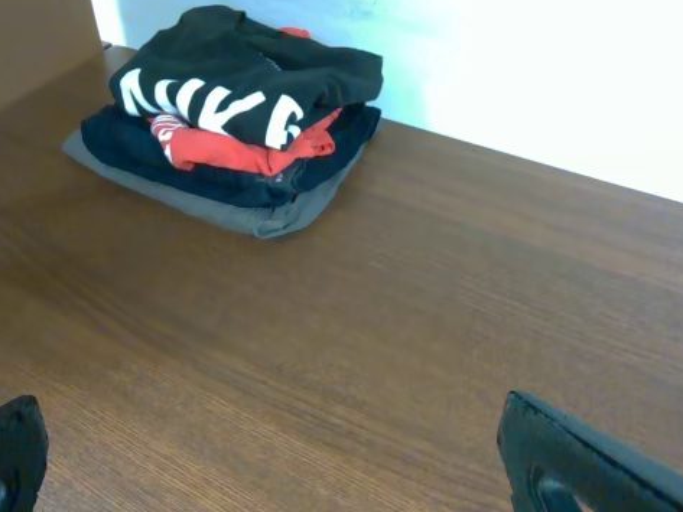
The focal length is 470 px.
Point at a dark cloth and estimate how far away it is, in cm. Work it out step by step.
Location: (220, 51)
Endpoints: (139, 51), (352, 103)
Size in the image = √((352 − 139)² + (103 − 51)²) = 219 px
True size ≈ 23.5 cm
Distance = focal length × true size ÷ size in the image = 470 × 23.5 ÷ 219 = 50.4 cm
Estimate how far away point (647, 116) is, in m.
0.471
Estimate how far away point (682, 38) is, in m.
0.421
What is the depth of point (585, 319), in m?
0.399
